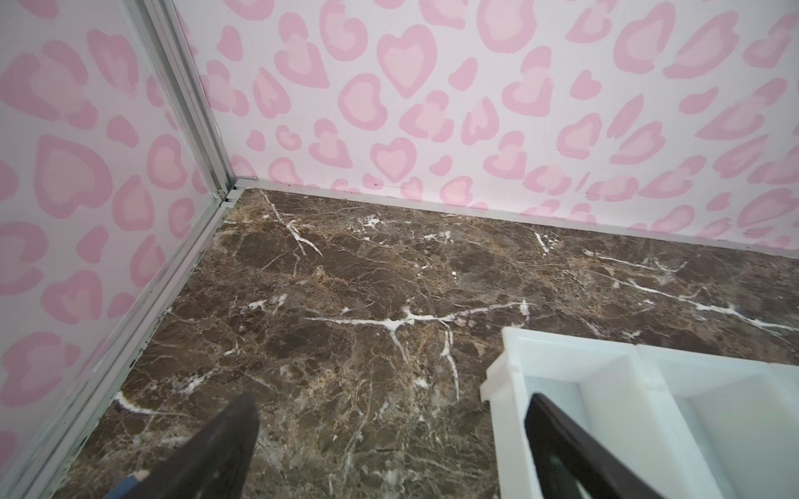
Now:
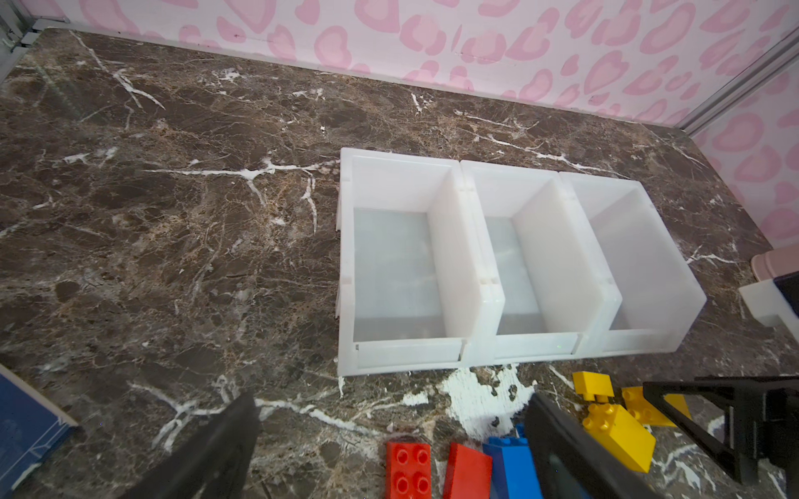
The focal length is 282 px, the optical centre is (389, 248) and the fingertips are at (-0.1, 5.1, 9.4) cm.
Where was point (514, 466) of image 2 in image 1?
out of view
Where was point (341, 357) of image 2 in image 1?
out of view
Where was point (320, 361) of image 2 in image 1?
out of view
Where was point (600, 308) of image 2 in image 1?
out of view
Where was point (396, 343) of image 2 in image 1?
out of view
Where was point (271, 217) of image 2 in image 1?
[414, 377]
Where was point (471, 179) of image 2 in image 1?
[657, 371]
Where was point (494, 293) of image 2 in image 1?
out of view
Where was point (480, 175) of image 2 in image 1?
[666, 365]
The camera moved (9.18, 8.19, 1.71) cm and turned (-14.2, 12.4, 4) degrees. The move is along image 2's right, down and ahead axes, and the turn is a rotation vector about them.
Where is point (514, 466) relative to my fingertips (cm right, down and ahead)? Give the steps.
Match in image 1: out of view, so can't triangulate
Depth ≈ 22.2 cm
Right of the camera ≈ 9.9 cm
Down from the camera ≈ 16.1 cm
From the fingertips = (right, down, depth) - fingertips = (9.9, 16.1, 22.2) - (-0.1, 5.1, 9.4) = (10.0, 11.0, 12.8) cm
If I closed now, would that point be between the fingertips? no
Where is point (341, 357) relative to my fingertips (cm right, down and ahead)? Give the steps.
Match in image 1: out of view, so can't triangulate
Depth ≈ 21.5 cm
Right of the camera ≈ -3.7 cm
Down from the camera ≈ 7.8 cm
From the fingertips = (right, down, depth) - fingertips = (-3.7, 7.8, 21.5) - (-0.1, 5.1, 9.4) = (-3.6, 2.7, 12.1) cm
If I closed now, would that point be between the fingertips? no
